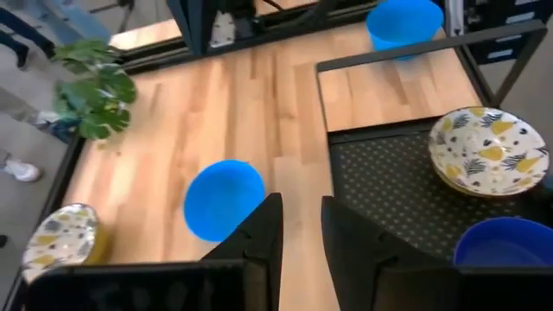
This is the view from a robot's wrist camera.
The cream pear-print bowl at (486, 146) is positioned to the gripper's right.
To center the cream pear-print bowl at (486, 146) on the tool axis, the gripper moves 25.7 cm right and 5.3 cm down.
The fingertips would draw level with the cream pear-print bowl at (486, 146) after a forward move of 24.6 cm.
